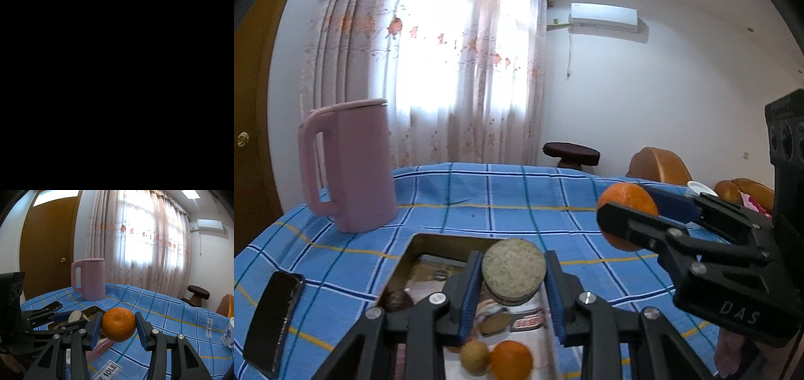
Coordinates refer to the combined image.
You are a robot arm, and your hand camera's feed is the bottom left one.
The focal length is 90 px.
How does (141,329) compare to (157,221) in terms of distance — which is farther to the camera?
(157,221)

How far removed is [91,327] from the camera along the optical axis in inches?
3.24

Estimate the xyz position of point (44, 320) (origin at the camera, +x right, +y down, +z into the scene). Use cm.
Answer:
(-13.6, 5.5, 11.6)

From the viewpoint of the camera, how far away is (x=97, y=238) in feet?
2.86

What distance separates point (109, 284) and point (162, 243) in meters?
1.26

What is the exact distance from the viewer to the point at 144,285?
54.59 inches

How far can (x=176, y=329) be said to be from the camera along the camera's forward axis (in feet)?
0.85

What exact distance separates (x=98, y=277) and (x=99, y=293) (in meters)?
0.09

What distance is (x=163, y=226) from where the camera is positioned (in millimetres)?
1101

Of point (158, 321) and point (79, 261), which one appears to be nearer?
point (158, 321)

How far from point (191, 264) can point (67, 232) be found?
2710 millimetres

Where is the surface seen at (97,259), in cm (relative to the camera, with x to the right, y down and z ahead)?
(-9.5, -14.8, 40.1)

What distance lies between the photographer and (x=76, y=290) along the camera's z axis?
426 mm

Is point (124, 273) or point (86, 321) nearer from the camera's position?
point (86, 321)

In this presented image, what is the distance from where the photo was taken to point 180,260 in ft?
5.16

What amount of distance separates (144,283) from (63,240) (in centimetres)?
131.5

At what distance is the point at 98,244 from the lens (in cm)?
90.3
